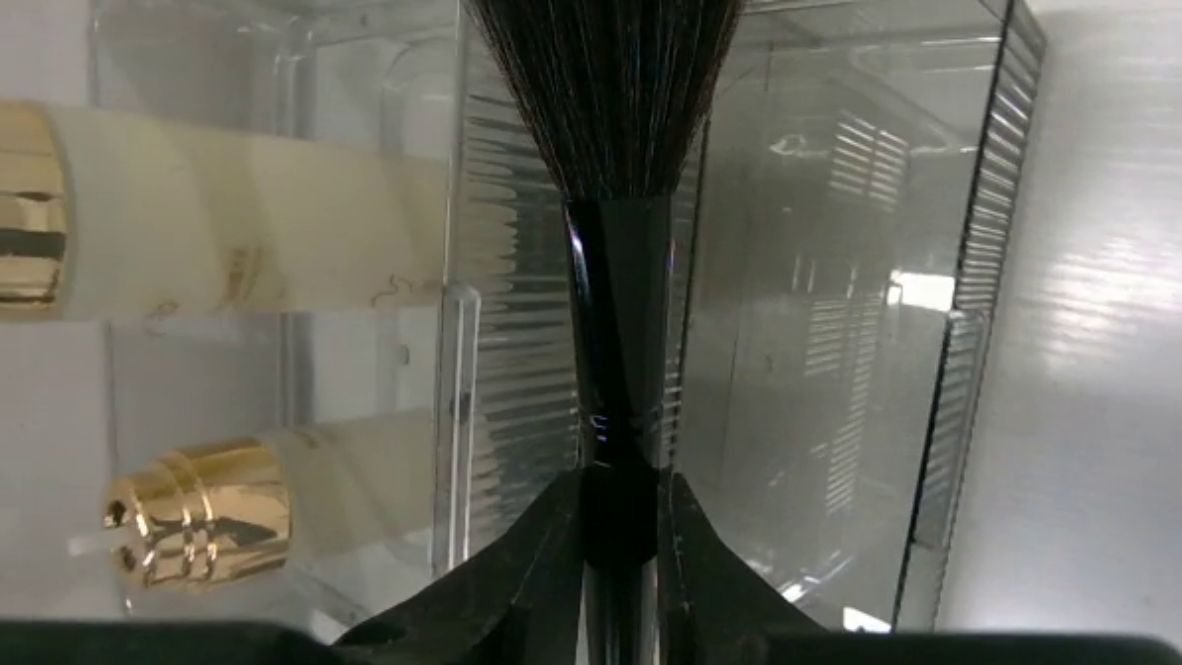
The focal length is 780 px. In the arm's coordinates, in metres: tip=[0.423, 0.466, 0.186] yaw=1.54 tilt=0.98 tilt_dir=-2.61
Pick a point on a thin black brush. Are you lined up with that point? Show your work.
Thin black brush: pixel (608, 18)
Going straight down, the gripper lands at: (920, 412)
Gap right in the image ≈ 0.023 m (measured in the arm's xy plane; from this camera angle, the point appears left of the landing spot)
Gap up in the image ≈ 0.073 m
Image right, in the arm's axes = (cos(yaw), sin(yaw)) = (cos(1.54), sin(1.54)) = (0.031, 1.000)
Image up, in the arm's axes = (-sin(yaw), cos(yaw)) = (-1.000, 0.031)
Move = gap right × image right + gap up × image up = 0.023 × (0.031, 1.000) + 0.073 × (-1.000, 0.031) = (-0.072, 0.025) m
Goal = tip + move = (0.423, 0.466) + (-0.072, 0.025) = (0.351, 0.491) m
Length of the move = √((-0.072)² + 0.025²) = 0.076 m
Lined up (within 0.02 m)? 0.076 ≥ 0.02, so no
